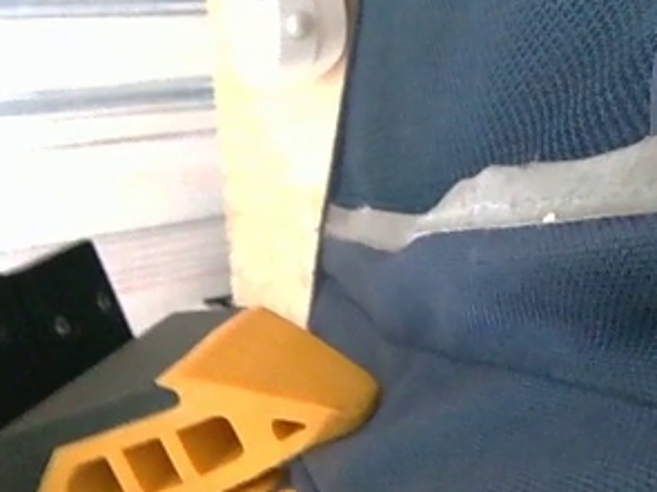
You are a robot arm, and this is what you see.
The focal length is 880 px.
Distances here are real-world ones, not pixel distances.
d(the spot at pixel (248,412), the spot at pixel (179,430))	1.4 centimeters
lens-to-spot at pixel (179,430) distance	17.0 centimeters
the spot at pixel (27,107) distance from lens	65.9 centimeters
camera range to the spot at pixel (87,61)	66.9 centimeters
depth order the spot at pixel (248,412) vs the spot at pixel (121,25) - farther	the spot at pixel (121,25)
